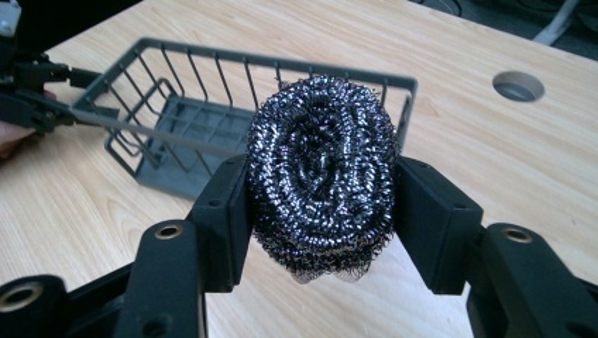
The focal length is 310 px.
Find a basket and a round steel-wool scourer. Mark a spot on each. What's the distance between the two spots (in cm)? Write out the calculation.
Basket: pixel (198, 119), depth ≈ 29.4 cm
Round steel-wool scourer: pixel (322, 145), depth ≈ 9.1 cm
Offset across the image ≈ 11.1 cm
Depth offset = 29.4 - 9.1 = 20.3 cm
Straight-line distance = √(offset across the image² + depth offset²) = √(11.1² + 20.3²) = 23.1 cm
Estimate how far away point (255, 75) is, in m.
0.38
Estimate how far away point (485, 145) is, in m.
0.29
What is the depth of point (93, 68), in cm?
42.2
